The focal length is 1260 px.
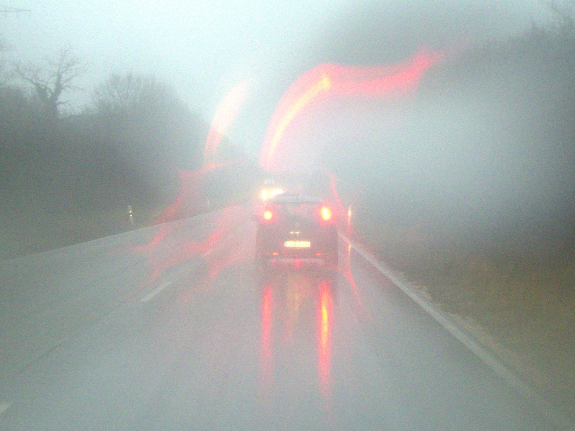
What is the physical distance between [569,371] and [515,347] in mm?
1931

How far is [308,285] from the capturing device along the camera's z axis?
24311mm

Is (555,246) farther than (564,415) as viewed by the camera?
Yes

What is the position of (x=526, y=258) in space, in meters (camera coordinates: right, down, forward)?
(6.72, 1.22, 35.35)

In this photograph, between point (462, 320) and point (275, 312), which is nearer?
point (462, 320)

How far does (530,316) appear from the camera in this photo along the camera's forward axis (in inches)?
594

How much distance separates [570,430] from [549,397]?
4.74 feet

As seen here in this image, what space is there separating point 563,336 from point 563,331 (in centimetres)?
8

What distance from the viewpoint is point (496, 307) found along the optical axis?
52.3ft

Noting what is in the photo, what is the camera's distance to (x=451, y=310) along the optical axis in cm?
1657

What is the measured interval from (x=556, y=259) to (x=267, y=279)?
34.6ft

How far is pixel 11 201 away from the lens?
142 ft

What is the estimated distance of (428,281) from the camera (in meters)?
21.5

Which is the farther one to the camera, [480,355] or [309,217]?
[309,217]

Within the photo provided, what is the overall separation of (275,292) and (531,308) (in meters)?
9.11

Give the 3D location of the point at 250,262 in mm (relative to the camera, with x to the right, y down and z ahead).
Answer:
(-707, 898, 24232)

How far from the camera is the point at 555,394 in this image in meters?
10.00

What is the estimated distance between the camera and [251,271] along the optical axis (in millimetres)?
24192

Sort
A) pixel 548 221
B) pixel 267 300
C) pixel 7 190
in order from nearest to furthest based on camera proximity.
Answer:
pixel 267 300, pixel 548 221, pixel 7 190

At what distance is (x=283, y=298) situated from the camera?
24.2 meters

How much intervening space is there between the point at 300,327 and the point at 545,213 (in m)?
9.90

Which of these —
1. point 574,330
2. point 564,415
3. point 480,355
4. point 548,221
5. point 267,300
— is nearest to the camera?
point 564,415

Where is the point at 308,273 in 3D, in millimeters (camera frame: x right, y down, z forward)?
(406, 1121, 24307)
